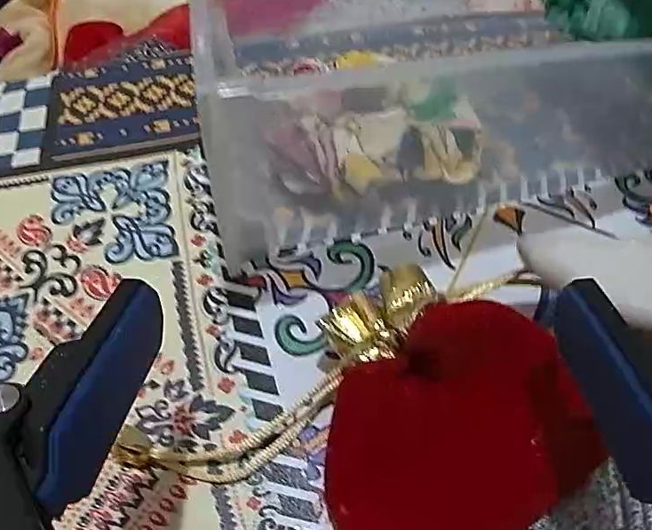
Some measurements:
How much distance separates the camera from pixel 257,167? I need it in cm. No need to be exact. approx. 15 cm
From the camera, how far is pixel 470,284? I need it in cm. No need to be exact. approx. 19 cm
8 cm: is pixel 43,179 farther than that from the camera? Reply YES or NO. YES
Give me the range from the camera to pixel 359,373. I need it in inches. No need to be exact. approx. 6 in
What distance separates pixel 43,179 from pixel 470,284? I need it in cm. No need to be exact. approx. 18 cm
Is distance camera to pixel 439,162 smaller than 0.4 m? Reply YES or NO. YES
